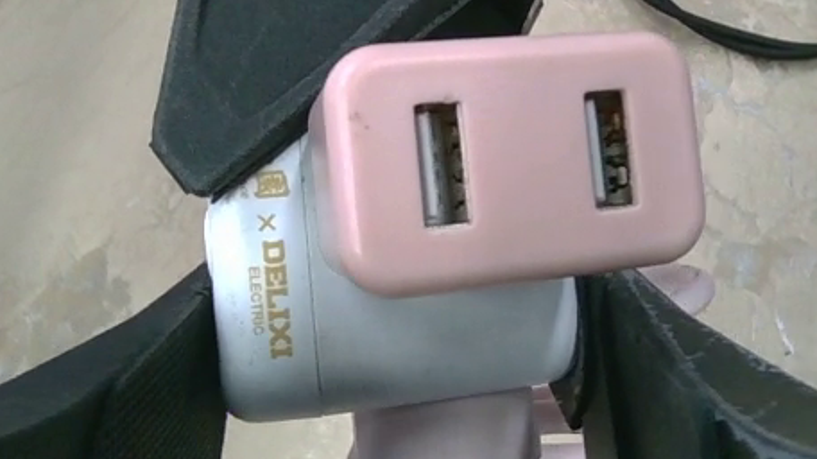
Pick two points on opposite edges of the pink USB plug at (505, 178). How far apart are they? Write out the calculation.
Actual size: about 2.4 cm
Edges: (494, 39), (514, 280)
Apparent size = sqrt((514 - 494)^2 + (280 - 39)^2) = 242 px
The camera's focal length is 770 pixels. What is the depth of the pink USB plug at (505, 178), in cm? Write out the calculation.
Distance = focal length * actual size / apparent size = 770 * 2.4 / 242 = 7.6 cm
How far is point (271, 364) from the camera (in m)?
0.113
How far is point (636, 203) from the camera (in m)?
0.078
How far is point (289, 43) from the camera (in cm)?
11.4
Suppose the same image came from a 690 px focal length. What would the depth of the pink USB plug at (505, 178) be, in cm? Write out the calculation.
Distance = focal length * actual size / apparent size = 690 * 2.4 / 242 = 6.8 cm
